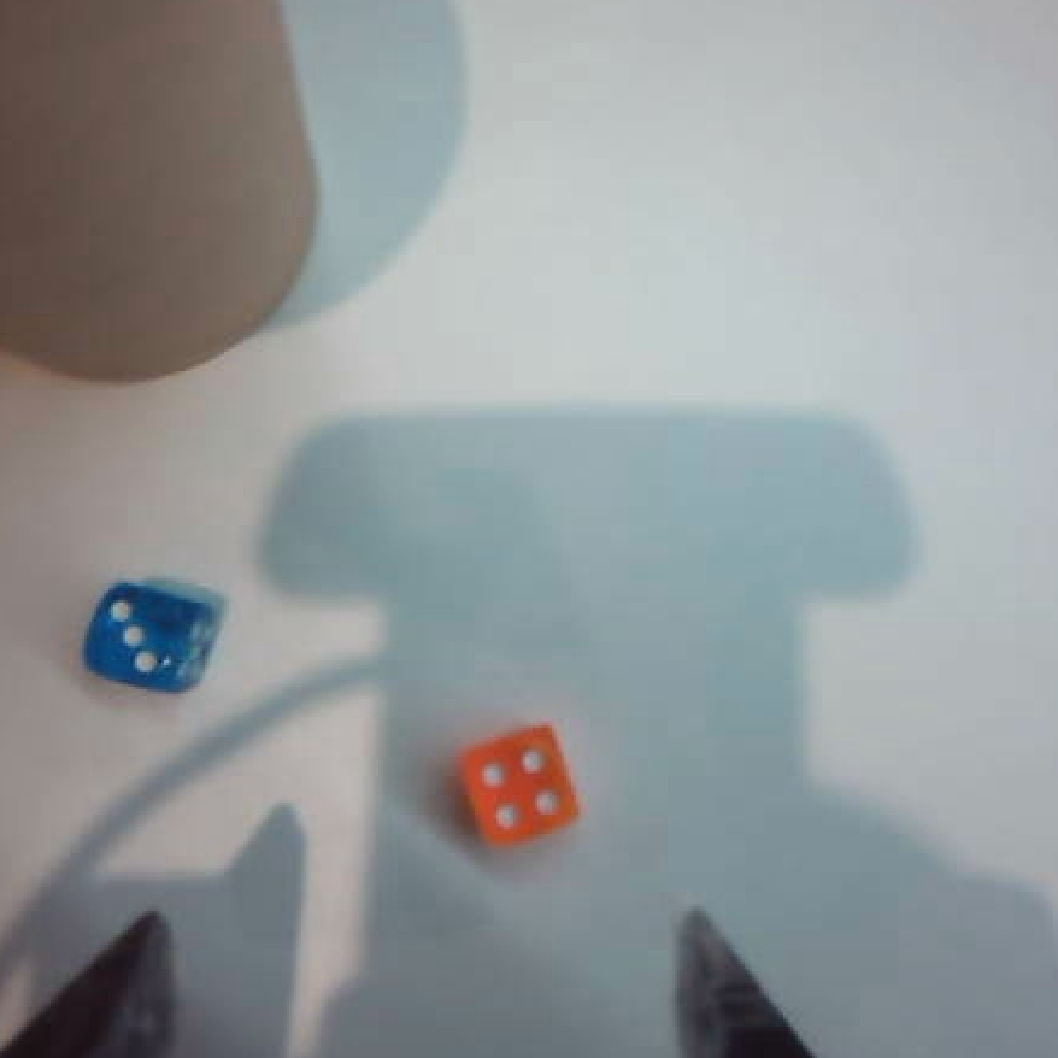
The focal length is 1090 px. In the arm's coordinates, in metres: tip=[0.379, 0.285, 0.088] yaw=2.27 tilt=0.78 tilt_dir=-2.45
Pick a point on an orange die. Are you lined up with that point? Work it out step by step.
Orange die: pixel (519, 786)
Where the gripper would land if lowered vertically: (458, 857)
Gap right in the image ~ 0.008 m
Gap up in the image ~ 0.009 m
Image right, in the arm's axes = (cos(yaw), sin(yaw)) = (cos(2.27), sin(2.27)) = (-0.644, 0.765)
Image up, in the arm's axes = (-sin(yaw), cos(yaw)) = (-0.765, -0.644)
Move = gap right * image right + gap up * image up = 0.008 * (-0.644, 0.765) + 0.009 * (-0.765, -0.644) = (-0.012, 0.000) m
Target = tip + move = (0.379, 0.285) + (-0.012, 0.000) = (0.367, 0.285) m
Length of the move = sqrt((-0.012)**2 + 0.000**2) = 0.012 m
Lined up (within 0.02 m)? 0.012 < 0.02, so yes
